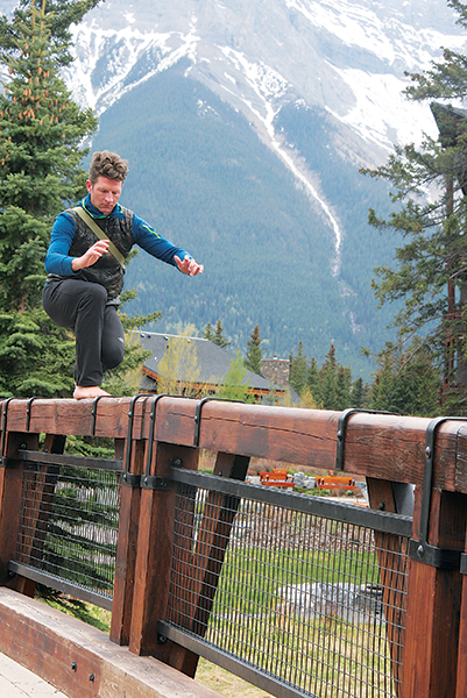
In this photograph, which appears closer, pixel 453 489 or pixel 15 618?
pixel 453 489

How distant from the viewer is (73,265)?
3.77 meters

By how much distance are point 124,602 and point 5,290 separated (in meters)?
8.76

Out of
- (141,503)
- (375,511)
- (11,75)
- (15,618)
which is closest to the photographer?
(375,511)

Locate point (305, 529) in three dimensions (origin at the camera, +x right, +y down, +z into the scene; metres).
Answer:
(0.22, 0.54, 2.30)

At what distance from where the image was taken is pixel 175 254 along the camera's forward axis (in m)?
4.22

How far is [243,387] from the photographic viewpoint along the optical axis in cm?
5519

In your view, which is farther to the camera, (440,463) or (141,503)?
(141,503)

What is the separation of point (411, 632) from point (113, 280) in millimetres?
2785

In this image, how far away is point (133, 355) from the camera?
12.5 metres

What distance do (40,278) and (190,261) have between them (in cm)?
693

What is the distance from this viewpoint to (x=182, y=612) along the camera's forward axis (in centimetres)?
297

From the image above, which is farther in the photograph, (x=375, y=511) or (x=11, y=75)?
(x=11, y=75)

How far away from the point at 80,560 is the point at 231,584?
159cm

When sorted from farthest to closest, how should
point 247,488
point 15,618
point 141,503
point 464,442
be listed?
point 15,618 → point 141,503 → point 247,488 → point 464,442

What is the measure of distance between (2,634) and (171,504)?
167 cm

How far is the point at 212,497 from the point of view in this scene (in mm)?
2857

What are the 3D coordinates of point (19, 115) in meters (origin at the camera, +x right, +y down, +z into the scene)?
(-3.11, -3.39, 11.17)

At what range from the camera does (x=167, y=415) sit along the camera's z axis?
9.87 ft

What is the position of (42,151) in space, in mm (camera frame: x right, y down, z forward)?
(-2784, -2877, 11203)

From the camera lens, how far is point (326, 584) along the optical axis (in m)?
2.13

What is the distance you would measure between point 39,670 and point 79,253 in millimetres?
2085

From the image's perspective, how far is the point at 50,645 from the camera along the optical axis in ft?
11.6
